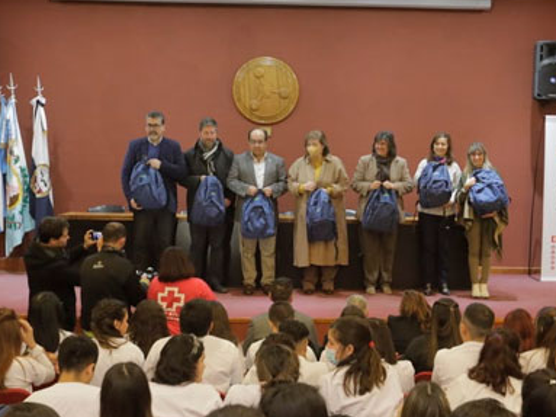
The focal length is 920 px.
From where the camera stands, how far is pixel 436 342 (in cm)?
479

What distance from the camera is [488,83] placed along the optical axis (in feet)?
30.8

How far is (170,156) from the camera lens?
25.0 ft

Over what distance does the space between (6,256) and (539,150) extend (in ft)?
17.9

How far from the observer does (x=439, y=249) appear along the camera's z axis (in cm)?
789

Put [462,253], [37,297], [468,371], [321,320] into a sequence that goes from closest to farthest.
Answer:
[468,371], [37,297], [321,320], [462,253]

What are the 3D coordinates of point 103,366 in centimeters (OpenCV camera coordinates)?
(-81, 74, 431)

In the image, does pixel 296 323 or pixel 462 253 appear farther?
pixel 462 253

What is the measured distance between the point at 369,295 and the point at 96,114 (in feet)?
11.4

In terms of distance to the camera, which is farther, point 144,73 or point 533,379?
point 144,73

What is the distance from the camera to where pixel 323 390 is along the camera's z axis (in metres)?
3.78

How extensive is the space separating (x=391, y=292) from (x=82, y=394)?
4.72 metres

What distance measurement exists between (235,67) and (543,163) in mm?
3297

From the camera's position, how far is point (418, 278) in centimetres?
807

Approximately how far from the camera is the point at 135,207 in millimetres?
7630

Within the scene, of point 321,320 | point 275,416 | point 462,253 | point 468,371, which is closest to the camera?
point 275,416

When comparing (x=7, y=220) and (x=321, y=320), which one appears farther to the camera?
(x=7, y=220)

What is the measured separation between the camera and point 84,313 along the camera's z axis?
5685mm

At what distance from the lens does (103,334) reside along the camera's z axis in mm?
4469

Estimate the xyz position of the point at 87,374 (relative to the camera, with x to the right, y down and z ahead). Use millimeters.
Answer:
(-761, 663, 3696)

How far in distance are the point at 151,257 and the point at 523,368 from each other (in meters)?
4.02

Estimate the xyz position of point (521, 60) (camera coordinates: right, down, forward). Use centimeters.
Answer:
(249, -151, 937)

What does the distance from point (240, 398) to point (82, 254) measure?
103 inches
